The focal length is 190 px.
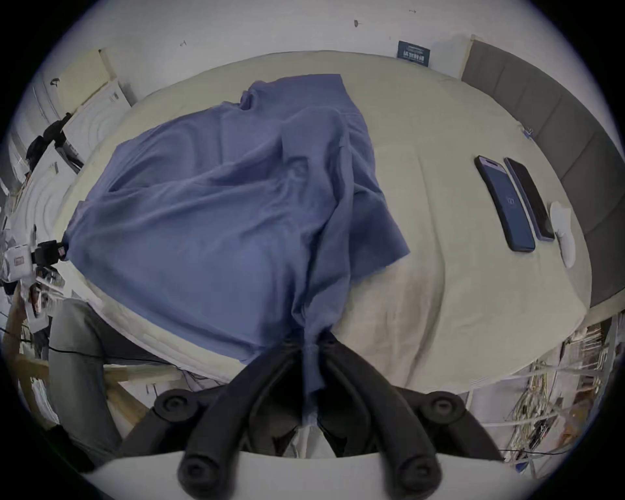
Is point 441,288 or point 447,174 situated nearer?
point 441,288

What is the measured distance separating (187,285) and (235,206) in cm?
9.1

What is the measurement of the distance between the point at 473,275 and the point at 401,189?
0.110 meters

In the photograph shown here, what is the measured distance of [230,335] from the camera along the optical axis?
140 millimetres

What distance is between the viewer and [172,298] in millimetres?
148

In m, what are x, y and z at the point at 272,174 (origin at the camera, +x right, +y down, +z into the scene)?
(-0.041, -0.077, 0.176)

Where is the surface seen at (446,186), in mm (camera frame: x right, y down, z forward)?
(148, -71, 163)

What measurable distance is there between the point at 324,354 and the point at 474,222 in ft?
0.657

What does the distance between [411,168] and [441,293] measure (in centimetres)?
13.1

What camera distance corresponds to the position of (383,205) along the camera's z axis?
0.474ft

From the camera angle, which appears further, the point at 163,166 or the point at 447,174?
the point at 163,166

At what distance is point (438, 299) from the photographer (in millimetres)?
135

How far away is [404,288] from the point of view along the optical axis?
0.477ft

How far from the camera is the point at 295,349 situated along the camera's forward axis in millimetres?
82

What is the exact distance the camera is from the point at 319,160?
15.6cm

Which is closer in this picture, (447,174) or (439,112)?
(447,174)

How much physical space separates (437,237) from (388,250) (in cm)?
5.5

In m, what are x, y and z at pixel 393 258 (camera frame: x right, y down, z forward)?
(0.065, 0.007, 0.140)

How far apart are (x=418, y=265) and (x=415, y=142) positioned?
6.38 inches

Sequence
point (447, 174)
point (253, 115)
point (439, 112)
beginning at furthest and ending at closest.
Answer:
point (439, 112)
point (253, 115)
point (447, 174)

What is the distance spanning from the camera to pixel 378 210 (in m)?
0.143

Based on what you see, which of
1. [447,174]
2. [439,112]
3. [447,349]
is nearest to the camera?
[447,349]

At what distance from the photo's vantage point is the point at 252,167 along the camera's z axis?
0.573ft
